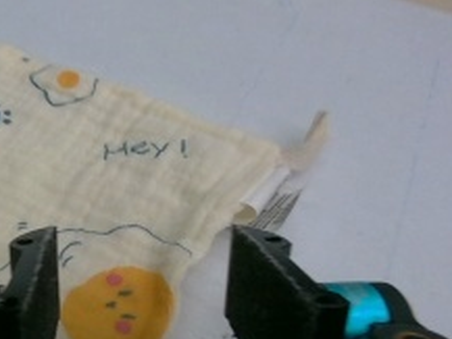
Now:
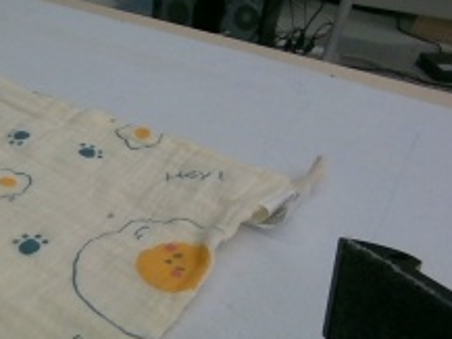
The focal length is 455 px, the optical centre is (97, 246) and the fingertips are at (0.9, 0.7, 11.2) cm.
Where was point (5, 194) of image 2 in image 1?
out of view
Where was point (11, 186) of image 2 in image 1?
out of view
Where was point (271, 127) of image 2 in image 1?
[250, 65]
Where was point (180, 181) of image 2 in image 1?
[124, 160]
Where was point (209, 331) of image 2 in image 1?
out of view
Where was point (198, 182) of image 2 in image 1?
[151, 161]
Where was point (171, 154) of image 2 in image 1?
[111, 113]
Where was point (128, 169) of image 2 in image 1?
[48, 141]
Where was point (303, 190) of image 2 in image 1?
[300, 165]
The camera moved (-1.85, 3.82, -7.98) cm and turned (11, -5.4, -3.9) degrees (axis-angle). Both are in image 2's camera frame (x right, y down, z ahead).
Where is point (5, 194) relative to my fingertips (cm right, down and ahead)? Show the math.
Match in image 1: out of view, so can't triangulate
Estimated depth ≈ 25.0 cm
Right of the camera = (x − centre x) × depth / focal length = (5 − 97) × 25.0 / 455 = -5.1 cm
Down from the camera = (y − centre y) × depth / focal length = (194 − 246) × 25.0 / 455 = -2.9 cm
From the fingertips = (right, down, depth) − fingertips = (-5.1, -2.9, 25.0) − (0.9, 0.7, 11.2) = (-6.0, -3.6, 13.8) cm
Is that point where the fingertips would close? no
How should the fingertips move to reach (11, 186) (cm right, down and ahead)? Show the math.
Match in image 1: out of view, so can't triangulate
Estimated depth ≈ 25.5 cm
Right of the camera = (x − centre x) × depth / focal length = (11 − 97) × 25.5 / 455 = -4.8 cm
Down from the camera = (y − centre y) × depth / focal length = (186 − 246) × 25.5 / 455 = -3.4 cm
From the fingertips = (right, down, depth) − fingertips = (-4.8, -3.4, 25.5) − (0.9, 0.7, 11.2) = (-5.7, -4.1, 14.3) cm
Is that point where the fingertips would close? no
